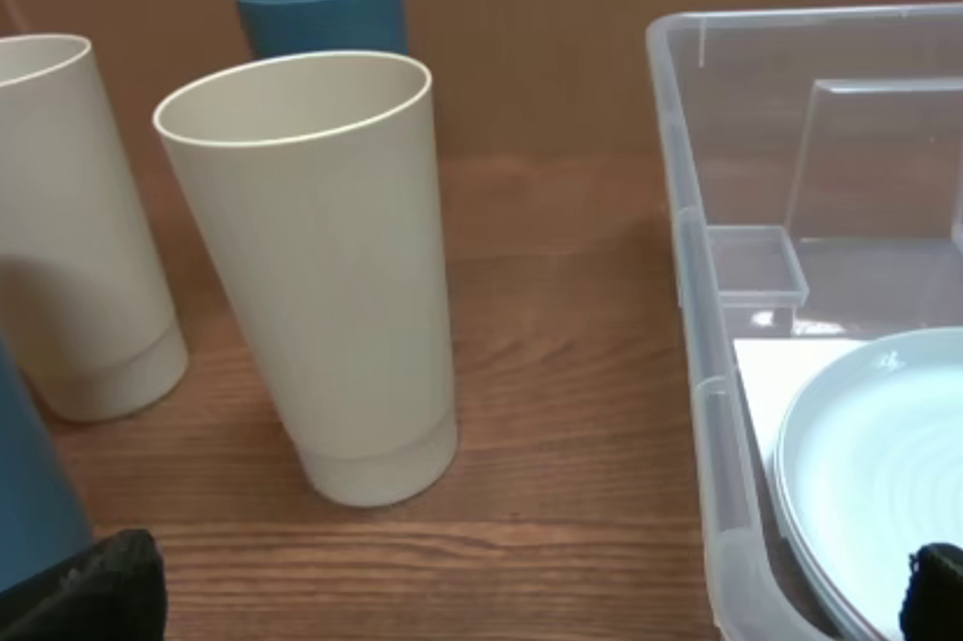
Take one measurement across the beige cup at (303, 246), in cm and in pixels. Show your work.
Actual size ≈ 17.3 cm
Edge pixels: (289, 57), (322, 492)
Size in pixels = √((322 − 289)² + (492 − 57)²) = 436 px
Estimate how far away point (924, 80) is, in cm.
41.5
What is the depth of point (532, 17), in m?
0.553
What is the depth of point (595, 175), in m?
0.569
